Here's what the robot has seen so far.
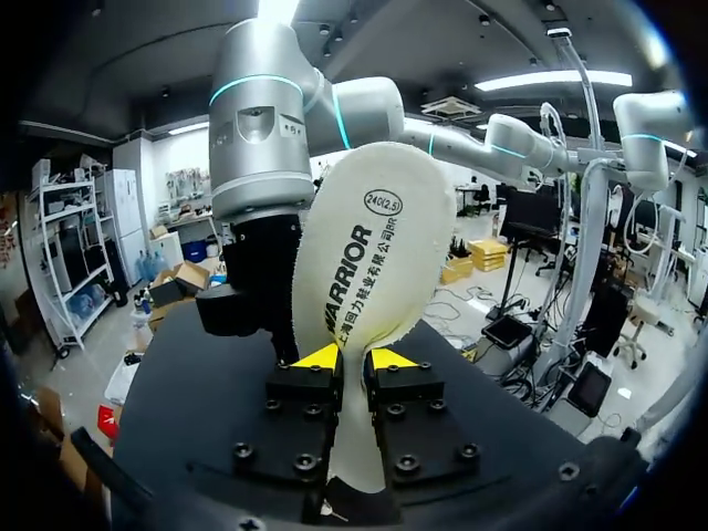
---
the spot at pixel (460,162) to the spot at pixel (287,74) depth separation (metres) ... 0.412
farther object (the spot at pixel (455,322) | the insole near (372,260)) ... spot at pixel (455,322)
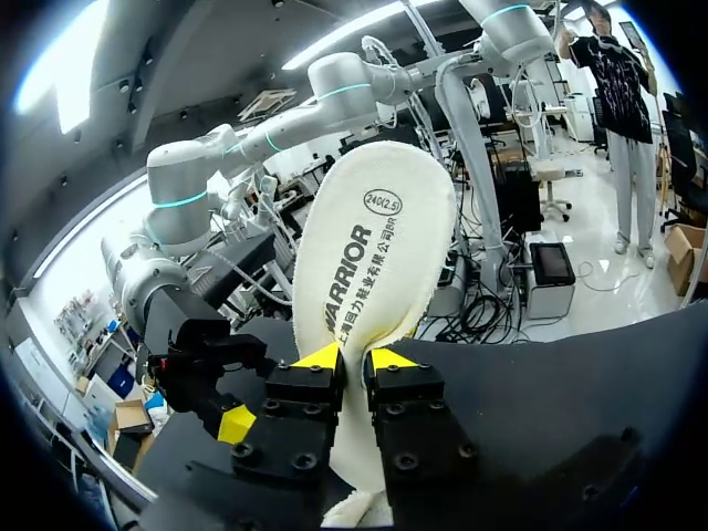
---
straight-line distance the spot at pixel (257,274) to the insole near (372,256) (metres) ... 2.169
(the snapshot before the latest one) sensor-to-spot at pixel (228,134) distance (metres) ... 0.145
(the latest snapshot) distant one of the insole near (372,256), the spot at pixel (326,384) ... insole near (372,256)
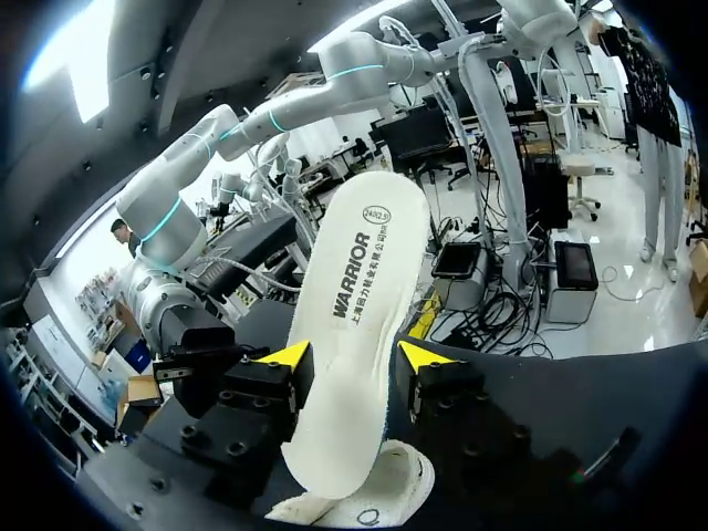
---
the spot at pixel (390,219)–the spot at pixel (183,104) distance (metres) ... 4.922
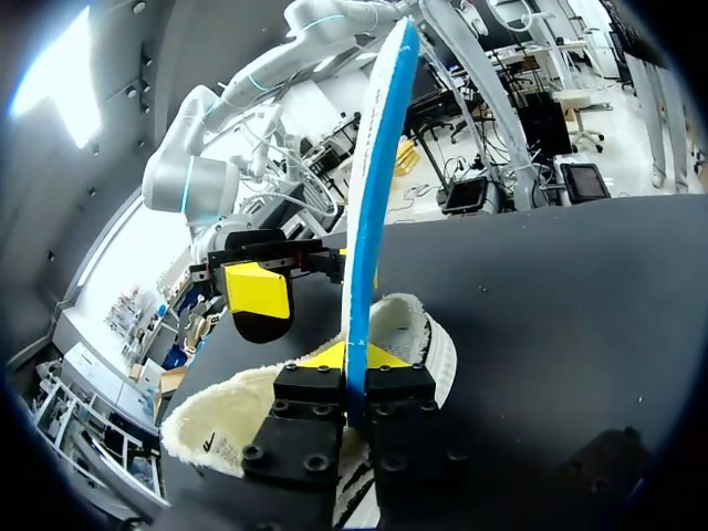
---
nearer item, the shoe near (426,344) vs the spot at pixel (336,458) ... spot at pixel (336,458)
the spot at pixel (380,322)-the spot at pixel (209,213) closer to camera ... spot at pixel (380,322)
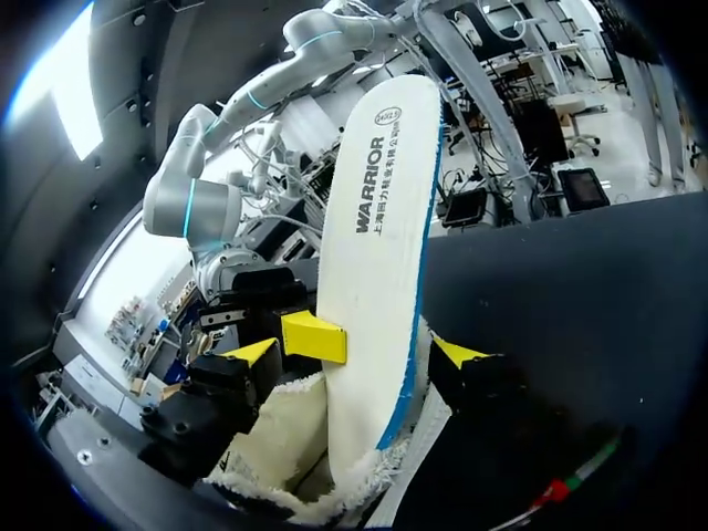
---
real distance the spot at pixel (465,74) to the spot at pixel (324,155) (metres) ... 5.560
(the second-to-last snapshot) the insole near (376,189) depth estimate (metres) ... 0.067
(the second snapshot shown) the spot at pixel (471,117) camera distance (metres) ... 0.658
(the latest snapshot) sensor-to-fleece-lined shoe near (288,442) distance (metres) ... 0.115
